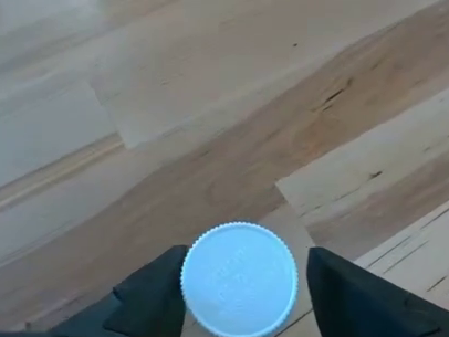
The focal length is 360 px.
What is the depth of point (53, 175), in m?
0.157
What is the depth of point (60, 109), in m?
0.167
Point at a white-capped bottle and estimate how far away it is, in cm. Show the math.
Location: (239, 280)
Endpoints: (180, 282), (298, 282)
Size in the image = 298 - 180 = 118 px
Real size ≈ 2.6 cm
Depth = focal length * real size / size in the image = 360 * 2.6 / 118 = 7.9 cm
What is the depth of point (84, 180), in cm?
15.6
